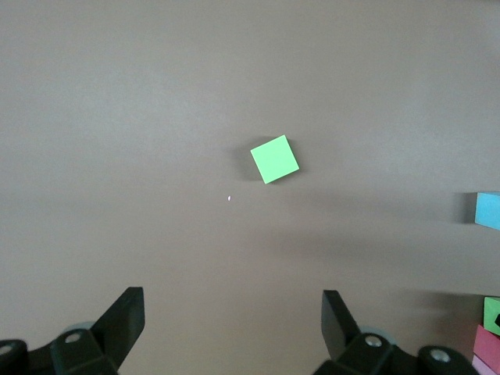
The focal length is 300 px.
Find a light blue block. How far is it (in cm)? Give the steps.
Position in the image: (488, 201)
Opposite edges: (487, 192), (487, 226)
Size in the image = 226 - 192 = 34 px
Actual size: about 6.2 cm
Depth = focal length * actual size / size in the image = 300 * 6.2 / 34 = 54.7 cm
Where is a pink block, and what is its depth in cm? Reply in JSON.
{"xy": [487, 347], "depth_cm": 57.3}
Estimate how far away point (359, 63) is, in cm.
53.5
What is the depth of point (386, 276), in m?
0.58
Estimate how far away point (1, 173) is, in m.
0.55
